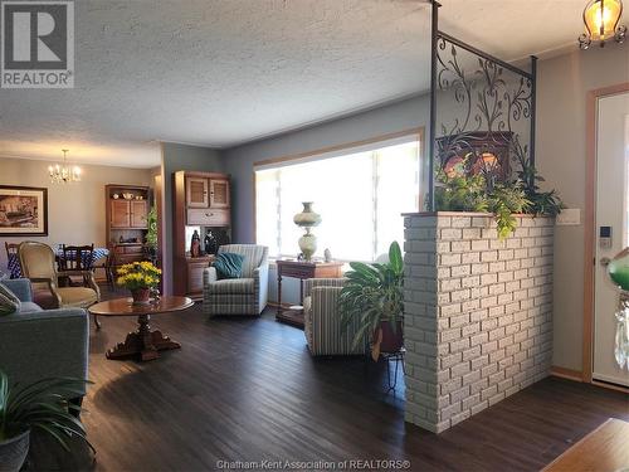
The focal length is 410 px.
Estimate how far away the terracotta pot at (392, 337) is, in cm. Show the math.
Opposite edges: (392, 321), (392, 353)
Physical span ~ 22.8 cm
Apparent span = 353 - 321 = 32 px
Distance = focal length * physical span / apparent span = 410 * 22.8 / 32 = 292.1 cm
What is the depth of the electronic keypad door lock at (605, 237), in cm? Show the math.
Opposite edges: (605, 225), (605, 249)
Physical span ~ 16.9 cm
Apparent span = 249 - 225 = 24 px
Distance = focal length * physical span / apparent span = 410 * 16.9 / 24 = 288.7 cm
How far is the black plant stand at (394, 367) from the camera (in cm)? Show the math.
Opposite edges: (394, 351), (394, 392)
Physical span ~ 32.1 cm
Apparent span = 392 - 351 = 41 px
Distance = focal length * physical span / apparent span = 410 * 32.1 / 41 = 321.0 cm
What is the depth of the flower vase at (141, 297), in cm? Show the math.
Opposite edges: (131, 296), (149, 296)
Physical span ~ 16.9 cm
Apparent span = 149 - 131 = 18 px
Distance = focal length * physical span / apparent span = 410 * 16.9 / 18 = 384.9 cm
